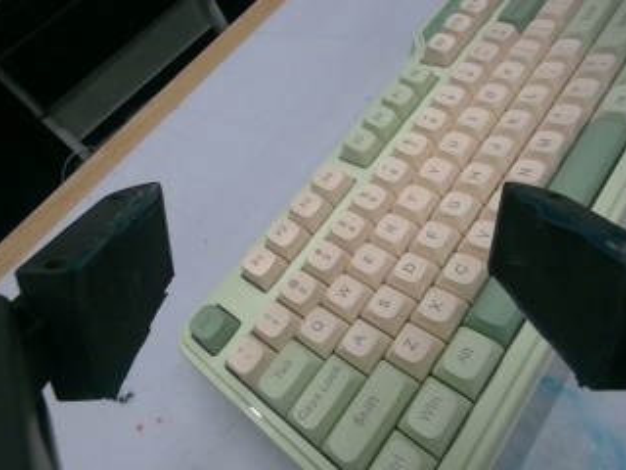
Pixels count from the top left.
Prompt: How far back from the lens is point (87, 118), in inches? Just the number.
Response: 59.5

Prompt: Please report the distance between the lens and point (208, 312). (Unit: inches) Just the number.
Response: 7.8

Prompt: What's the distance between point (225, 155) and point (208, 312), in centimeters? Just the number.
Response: 17.3

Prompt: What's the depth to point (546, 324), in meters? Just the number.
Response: 0.085

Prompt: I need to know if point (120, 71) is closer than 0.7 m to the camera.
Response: nope

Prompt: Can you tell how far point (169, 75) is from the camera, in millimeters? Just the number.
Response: 1677

